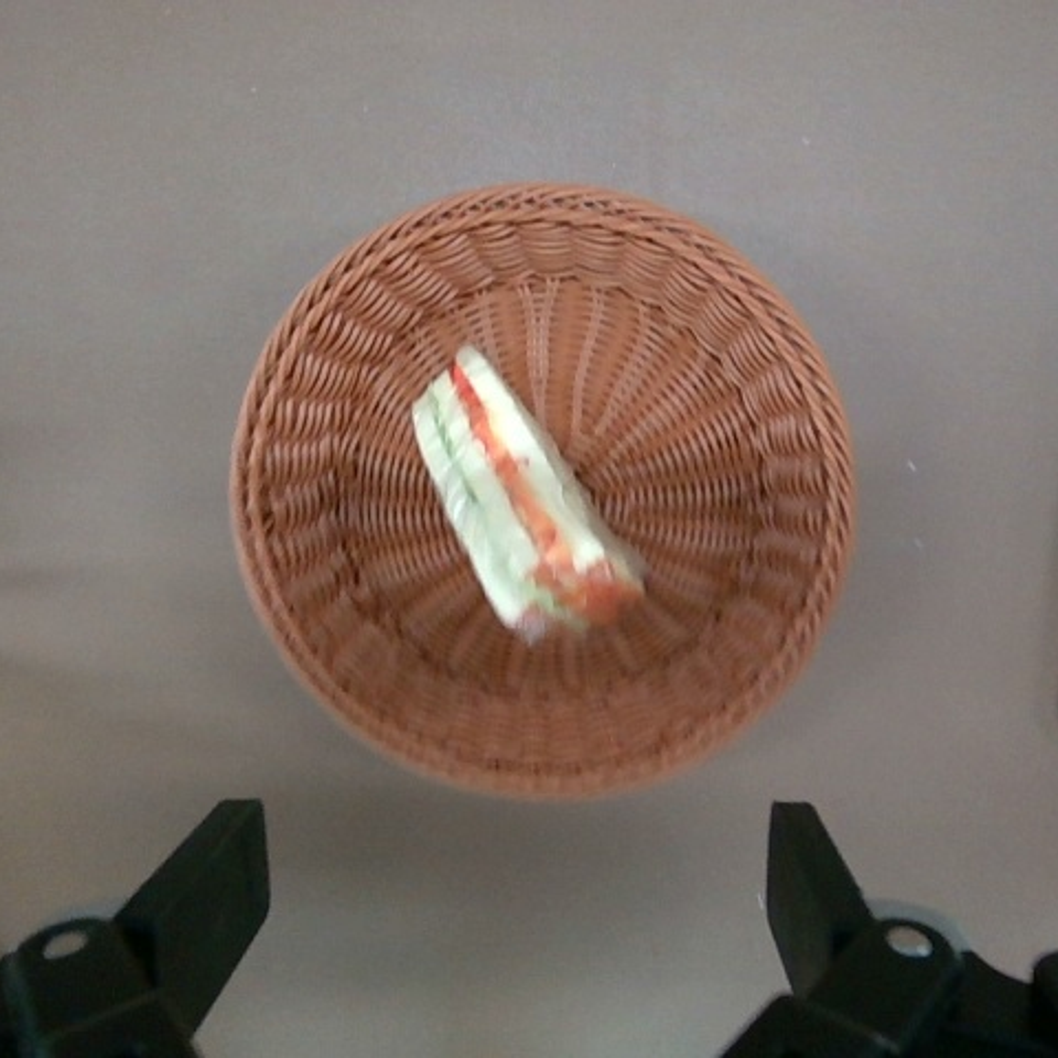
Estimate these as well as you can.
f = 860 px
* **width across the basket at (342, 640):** 290 millimeters
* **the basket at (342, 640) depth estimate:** 440 millimeters
